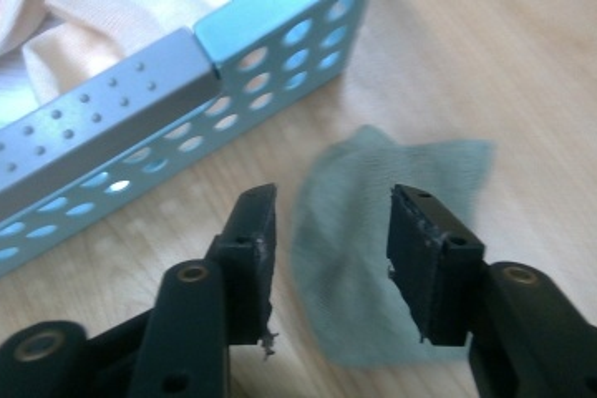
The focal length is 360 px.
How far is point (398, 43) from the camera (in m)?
0.16
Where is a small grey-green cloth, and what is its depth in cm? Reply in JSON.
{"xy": [365, 330], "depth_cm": 13.9}
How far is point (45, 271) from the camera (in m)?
0.14
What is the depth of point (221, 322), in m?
0.06
